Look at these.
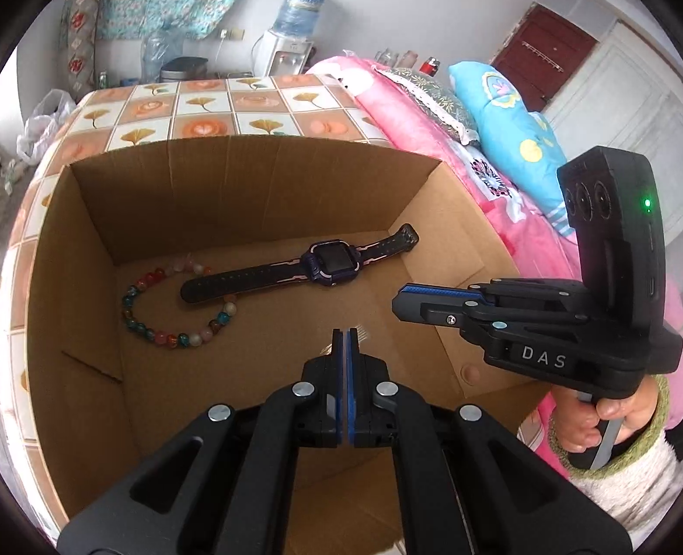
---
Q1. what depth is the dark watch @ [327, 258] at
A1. 23.8 cm

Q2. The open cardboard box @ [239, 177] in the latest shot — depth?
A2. 16.3 cm

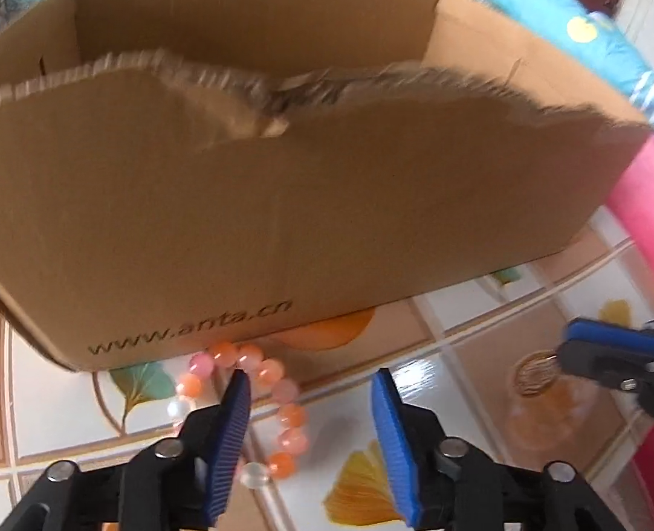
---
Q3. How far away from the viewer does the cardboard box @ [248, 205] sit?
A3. 8.6 cm

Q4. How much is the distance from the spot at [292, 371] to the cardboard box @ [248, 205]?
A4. 7.9 cm

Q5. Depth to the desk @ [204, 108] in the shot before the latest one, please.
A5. 31.7 cm

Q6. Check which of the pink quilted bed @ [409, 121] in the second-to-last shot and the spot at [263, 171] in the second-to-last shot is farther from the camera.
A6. the pink quilted bed @ [409, 121] in the second-to-last shot

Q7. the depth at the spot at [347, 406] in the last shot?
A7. 13.6 cm

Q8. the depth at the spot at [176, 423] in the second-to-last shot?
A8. 13.8 cm

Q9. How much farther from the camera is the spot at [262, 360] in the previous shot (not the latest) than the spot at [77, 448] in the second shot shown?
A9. 8.5 cm

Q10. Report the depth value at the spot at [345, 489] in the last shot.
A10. 11.5 cm

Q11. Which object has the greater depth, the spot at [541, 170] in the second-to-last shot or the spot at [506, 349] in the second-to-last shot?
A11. the spot at [541, 170] in the second-to-last shot

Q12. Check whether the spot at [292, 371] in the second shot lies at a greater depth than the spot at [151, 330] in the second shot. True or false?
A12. true

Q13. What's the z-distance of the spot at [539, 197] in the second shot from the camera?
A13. 14.2 cm

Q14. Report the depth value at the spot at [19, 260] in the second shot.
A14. 6.6 cm

